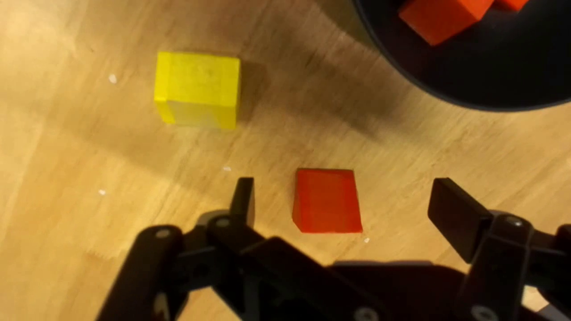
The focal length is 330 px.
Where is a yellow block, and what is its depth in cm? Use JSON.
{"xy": [198, 85], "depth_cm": 16.2}
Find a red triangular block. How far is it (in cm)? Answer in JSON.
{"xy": [327, 204], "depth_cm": 21.3}
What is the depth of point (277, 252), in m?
0.091
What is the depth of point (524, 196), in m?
0.254
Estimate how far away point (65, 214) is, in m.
0.234
